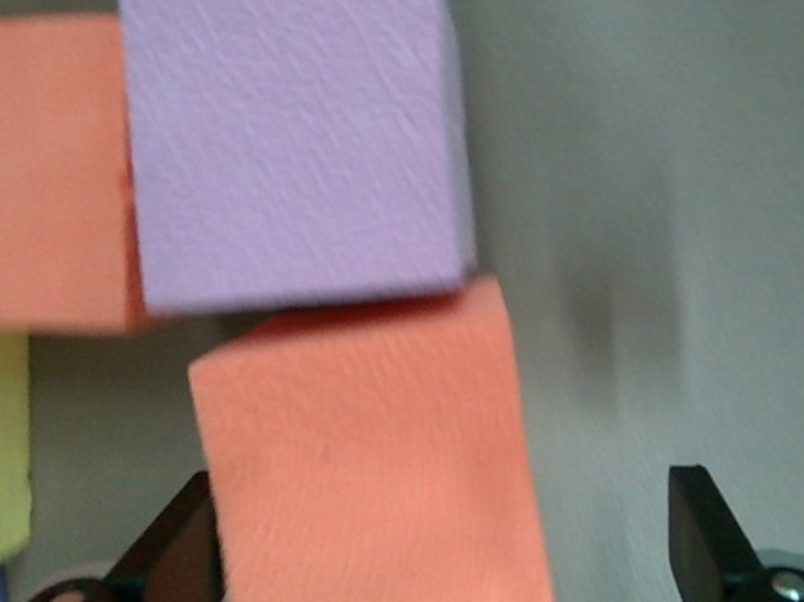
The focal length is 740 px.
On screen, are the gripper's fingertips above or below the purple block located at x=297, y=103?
The gripper's fingertips appear below the purple block located at x=297, y=103 in the frame.
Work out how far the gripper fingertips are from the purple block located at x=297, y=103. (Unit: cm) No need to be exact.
Something like 9 centimeters.
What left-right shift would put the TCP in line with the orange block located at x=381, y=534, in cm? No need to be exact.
Something like 1 centimeter left.
